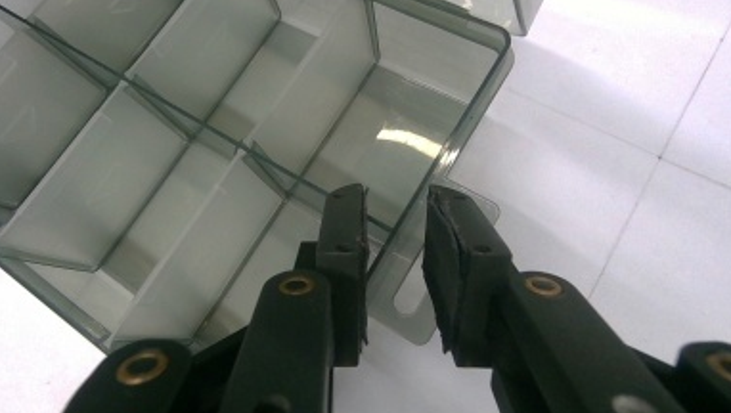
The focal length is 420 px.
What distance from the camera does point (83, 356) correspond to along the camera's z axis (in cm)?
14.8

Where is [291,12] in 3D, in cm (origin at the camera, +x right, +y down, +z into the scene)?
(-3.1, -8.3, 17.8)

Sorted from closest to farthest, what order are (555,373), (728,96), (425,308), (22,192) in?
(555,373) < (425,308) < (728,96) < (22,192)

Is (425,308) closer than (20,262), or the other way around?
(425,308)

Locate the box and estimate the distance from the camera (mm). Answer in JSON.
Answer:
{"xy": [150, 127], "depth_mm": 144}

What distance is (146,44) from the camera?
0.610ft

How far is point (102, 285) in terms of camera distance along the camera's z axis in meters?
0.15

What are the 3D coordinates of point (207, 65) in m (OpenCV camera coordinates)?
(-0.059, -0.052, 0.155)

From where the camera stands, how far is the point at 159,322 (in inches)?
4.68

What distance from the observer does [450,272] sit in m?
0.08

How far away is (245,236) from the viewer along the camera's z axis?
5.52 inches

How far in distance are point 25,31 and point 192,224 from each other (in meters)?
0.10

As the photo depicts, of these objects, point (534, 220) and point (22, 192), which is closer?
point (534, 220)

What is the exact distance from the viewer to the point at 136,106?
0.14 metres

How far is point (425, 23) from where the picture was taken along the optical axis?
12.5 centimetres

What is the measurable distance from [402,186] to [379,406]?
0.240ft

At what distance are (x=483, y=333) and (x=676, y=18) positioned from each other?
153 millimetres

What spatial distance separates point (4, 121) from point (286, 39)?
0.353 ft
